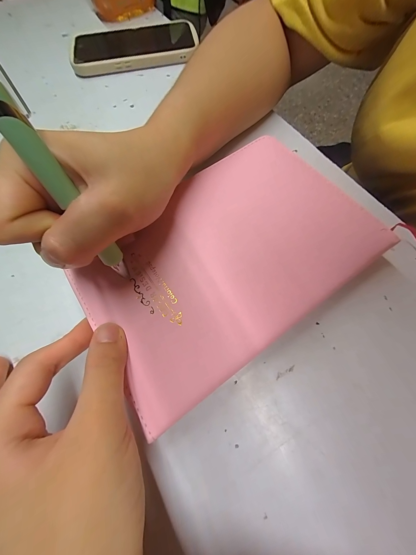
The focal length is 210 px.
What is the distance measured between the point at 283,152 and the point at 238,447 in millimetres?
229

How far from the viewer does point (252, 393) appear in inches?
5.41

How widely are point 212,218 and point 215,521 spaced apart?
0.601ft

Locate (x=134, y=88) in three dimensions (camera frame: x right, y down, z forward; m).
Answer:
(-0.093, -0.237, 0.261)

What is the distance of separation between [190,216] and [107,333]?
0.099 meters

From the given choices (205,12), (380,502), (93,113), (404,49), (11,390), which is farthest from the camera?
(205,12)

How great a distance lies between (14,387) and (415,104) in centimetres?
30.9

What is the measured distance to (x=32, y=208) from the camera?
0.314ft

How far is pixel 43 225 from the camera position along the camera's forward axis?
0.099m

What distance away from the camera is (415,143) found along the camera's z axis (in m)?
0.159

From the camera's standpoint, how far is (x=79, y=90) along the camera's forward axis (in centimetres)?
26.4

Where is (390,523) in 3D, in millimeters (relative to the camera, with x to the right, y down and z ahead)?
(101, 137, 115)

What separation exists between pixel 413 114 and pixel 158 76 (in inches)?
11.11

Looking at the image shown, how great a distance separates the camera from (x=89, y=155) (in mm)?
99

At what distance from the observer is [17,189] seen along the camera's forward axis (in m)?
0.090

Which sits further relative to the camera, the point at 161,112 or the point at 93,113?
the point at 93,113

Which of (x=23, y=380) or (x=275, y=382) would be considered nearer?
(x=23, y=380)

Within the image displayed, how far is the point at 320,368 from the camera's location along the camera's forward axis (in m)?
0.141

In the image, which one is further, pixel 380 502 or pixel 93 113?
pixel 93 113

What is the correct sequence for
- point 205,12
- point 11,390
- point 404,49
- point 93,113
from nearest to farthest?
point 11,390 < point 404,49 < point 93,113 < point 205,12

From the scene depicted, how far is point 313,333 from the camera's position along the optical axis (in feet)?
0.490

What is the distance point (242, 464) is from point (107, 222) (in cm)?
15.4

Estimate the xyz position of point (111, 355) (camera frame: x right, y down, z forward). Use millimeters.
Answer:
(-51, 41, 109)
